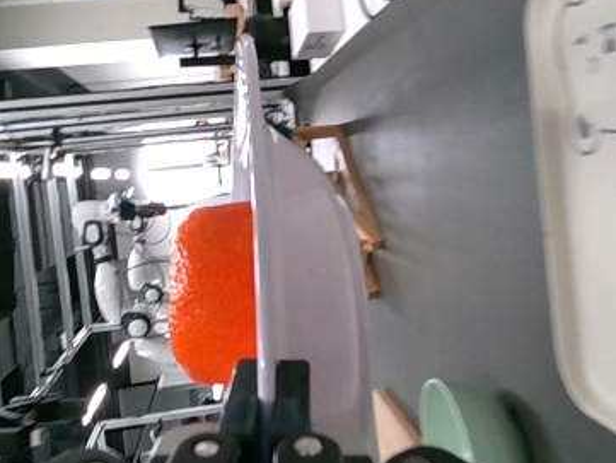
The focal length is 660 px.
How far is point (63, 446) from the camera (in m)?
0.772
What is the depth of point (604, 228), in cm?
37.8
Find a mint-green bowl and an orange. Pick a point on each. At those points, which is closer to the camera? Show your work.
Mint-green bowl: at (463, 419), depth ≈ 50.4 cm
Orange: at (214, 310), depth ≈ 20.3 cm
Comparison: 20.3 < 50.4
Answer: orange
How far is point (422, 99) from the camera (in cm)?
70.0
